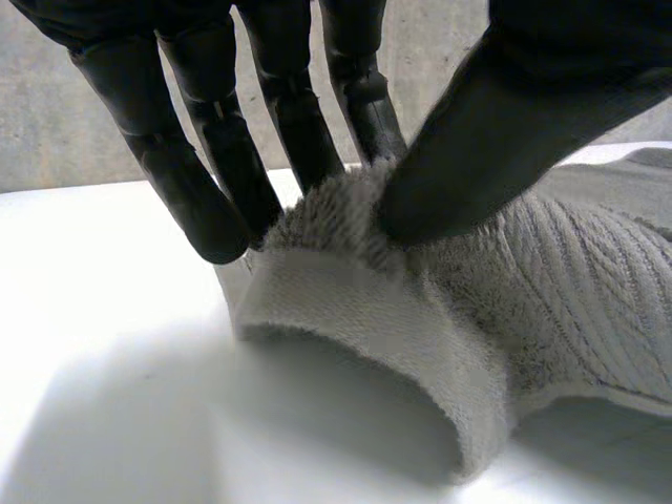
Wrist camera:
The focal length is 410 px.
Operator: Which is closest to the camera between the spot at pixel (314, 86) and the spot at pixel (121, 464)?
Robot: spot at pixel (121, 464)
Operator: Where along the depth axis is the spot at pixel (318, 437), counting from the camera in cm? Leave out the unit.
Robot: 15.3
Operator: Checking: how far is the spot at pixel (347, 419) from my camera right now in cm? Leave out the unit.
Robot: 16.0
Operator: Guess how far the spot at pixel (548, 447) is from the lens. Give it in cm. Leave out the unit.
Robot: 14.5
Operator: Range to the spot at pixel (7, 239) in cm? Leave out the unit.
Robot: 34.8
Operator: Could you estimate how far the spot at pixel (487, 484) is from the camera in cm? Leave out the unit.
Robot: 13.3
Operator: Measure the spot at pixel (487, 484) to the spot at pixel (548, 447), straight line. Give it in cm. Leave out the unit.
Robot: 2.9
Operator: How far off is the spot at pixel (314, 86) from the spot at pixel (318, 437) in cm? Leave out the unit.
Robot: 54.2
